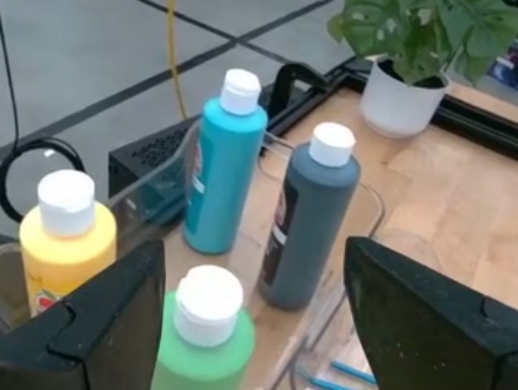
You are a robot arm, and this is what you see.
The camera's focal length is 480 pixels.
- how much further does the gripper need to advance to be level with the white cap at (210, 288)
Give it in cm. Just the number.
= 7.4
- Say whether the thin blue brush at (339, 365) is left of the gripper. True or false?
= False.
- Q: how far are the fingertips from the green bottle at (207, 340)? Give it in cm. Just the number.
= 10.6
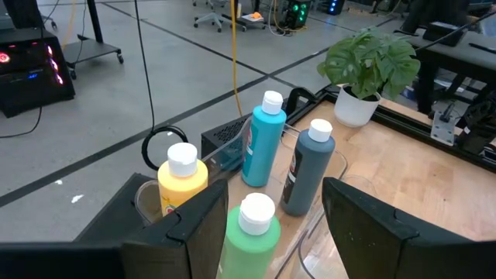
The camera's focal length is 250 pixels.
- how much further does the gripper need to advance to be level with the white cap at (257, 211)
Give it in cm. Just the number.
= 6.9
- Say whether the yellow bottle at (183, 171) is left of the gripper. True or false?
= True.
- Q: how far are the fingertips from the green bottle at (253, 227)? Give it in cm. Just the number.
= 10.2
